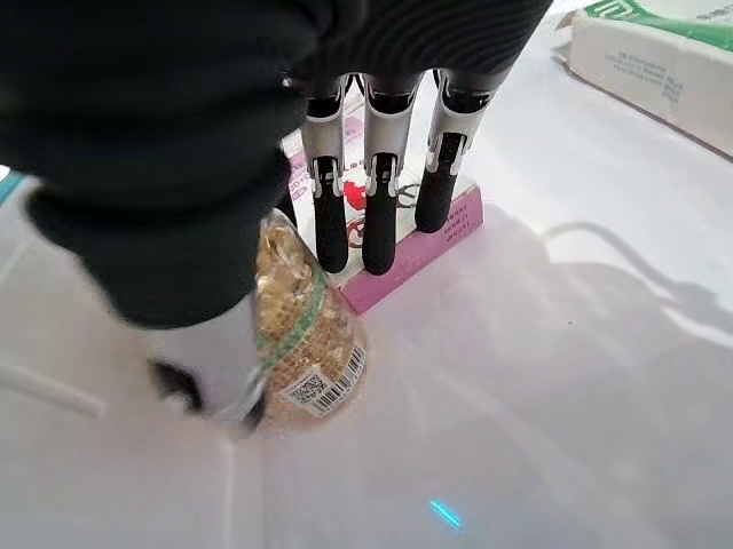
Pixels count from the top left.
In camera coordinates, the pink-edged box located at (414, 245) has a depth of 13 cm.
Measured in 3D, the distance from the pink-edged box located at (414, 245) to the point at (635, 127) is 10 cm.
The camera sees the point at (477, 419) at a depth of 10 cm.
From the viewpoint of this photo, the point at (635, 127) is 14 cm away.
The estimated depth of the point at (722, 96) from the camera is 11 cm.
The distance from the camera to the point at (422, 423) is 11 cm.
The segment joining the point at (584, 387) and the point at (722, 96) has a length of 11 cm.
